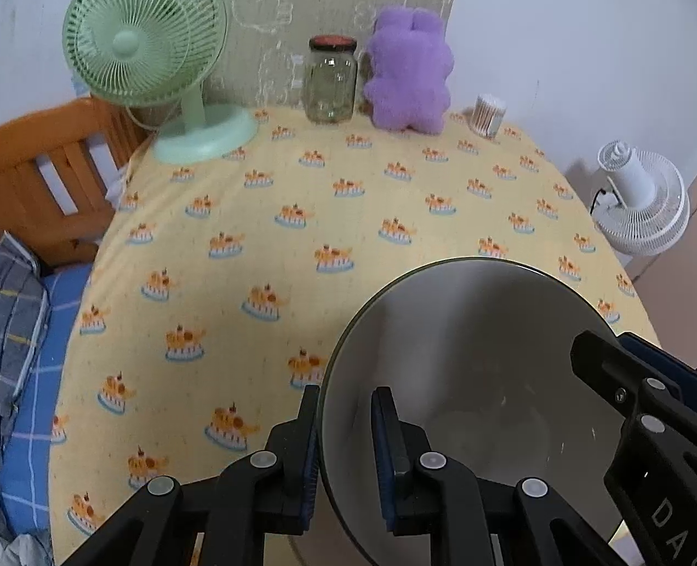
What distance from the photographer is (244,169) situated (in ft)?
1.360

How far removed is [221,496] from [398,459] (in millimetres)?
44

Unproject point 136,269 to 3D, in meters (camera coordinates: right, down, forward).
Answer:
(-0.226, -0.019, 0.309)

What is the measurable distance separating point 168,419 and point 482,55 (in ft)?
2.352

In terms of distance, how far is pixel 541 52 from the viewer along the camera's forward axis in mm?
469

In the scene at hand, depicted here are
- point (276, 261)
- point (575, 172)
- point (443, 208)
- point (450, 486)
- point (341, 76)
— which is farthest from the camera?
point (575, 172)

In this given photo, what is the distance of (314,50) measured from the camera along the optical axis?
0.407 meters

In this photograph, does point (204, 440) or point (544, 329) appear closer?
point (544, 329)

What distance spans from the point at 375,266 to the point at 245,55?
1.439 ft

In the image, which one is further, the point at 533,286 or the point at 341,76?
the point at 341,76

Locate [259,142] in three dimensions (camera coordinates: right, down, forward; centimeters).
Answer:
(-13.1, -21.0, 45.7)

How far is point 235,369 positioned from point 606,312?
1.387ft

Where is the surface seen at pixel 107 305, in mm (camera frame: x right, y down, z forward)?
(-245, 18, 279)

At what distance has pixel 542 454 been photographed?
123 millimetres

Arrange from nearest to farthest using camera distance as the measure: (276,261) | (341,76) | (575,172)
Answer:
(276,261)
(341,76)
(575,172)

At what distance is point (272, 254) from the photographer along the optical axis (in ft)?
1.091

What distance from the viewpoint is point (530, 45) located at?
1.504 ft

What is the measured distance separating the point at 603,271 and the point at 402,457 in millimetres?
455

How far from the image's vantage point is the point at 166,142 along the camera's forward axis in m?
0.429

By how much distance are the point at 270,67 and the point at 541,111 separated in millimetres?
564

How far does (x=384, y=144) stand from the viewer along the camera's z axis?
18.67 inches

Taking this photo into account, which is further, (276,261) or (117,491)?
(276,261)

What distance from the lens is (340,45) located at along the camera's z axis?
1.308 feet
